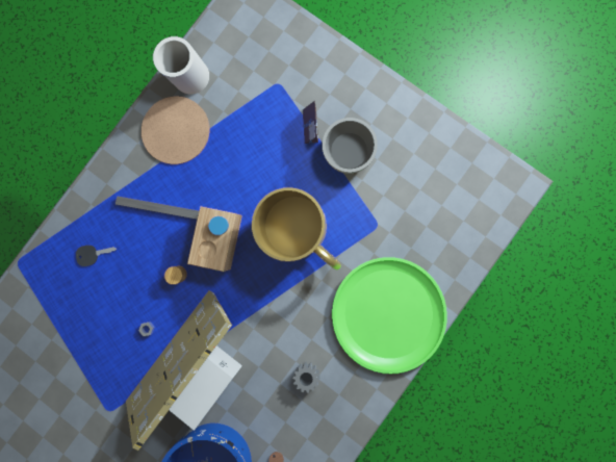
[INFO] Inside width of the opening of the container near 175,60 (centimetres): 4.1 centimeters
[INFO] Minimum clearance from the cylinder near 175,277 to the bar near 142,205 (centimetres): 6.4 centimeters
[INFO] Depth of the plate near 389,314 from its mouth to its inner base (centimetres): 1.0 centimeters
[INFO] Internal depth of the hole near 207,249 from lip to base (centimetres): 0.5 centimeters
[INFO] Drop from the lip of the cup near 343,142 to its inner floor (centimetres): 4.9 centimeters
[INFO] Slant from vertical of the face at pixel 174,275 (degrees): 88 degrees
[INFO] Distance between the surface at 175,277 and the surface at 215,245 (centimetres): 7.3 centimeters
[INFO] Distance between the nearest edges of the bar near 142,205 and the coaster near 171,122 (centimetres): 5.4 centimeters
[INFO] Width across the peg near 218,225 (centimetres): 2.3 centimeters
